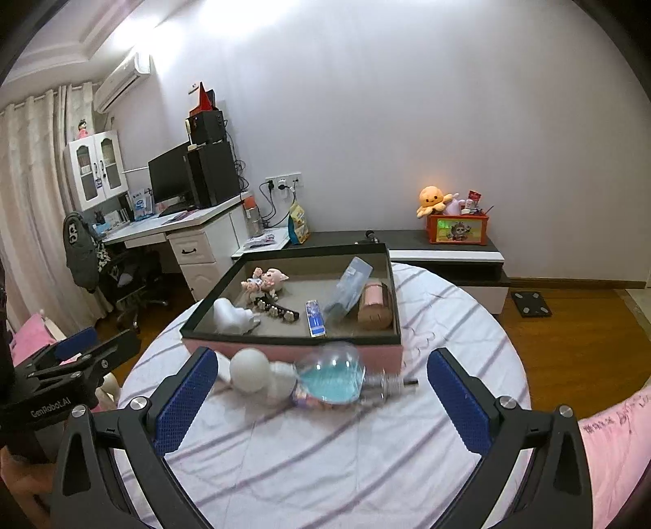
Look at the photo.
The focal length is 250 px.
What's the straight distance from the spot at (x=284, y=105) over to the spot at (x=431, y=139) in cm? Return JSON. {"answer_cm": 86.3}
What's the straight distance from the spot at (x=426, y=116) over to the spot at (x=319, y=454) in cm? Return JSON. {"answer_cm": 146.8}
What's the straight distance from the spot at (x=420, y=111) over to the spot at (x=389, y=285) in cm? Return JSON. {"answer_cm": 122.6}
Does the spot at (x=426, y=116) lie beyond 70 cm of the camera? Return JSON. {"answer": true}
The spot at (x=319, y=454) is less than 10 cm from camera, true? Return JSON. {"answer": false}
